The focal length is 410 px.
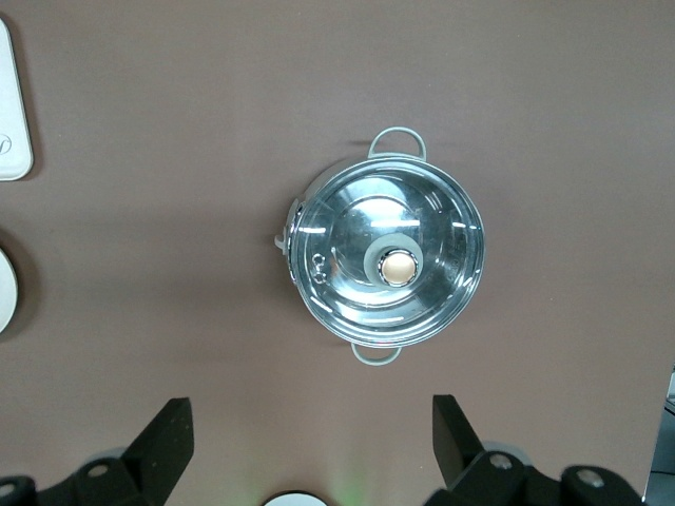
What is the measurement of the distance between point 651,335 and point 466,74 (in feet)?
1.81

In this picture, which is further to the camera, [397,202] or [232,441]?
[232,441]

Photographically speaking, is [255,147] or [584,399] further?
[584,399]

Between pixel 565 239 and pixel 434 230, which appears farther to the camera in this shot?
pixel 565 239

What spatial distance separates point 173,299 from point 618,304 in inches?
28.94

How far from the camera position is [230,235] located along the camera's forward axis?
24.30 inches

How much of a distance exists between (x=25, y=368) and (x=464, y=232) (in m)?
0.70

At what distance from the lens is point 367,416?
704 mm

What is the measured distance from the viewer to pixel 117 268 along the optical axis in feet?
2.02

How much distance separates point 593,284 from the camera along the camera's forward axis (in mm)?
676

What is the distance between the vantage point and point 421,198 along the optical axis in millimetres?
544

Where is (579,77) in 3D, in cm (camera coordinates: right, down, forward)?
(35.4, -26.3, 59.9)

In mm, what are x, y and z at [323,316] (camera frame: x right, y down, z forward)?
(-22, 80, 527)

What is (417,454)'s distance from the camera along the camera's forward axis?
0.73m

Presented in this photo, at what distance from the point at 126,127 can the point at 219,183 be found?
14.9cm

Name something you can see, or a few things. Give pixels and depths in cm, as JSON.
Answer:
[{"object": "pot", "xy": [387, 260], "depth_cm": 45.4}]

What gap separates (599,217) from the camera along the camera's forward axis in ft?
2.13

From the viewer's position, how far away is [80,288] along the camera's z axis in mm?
619
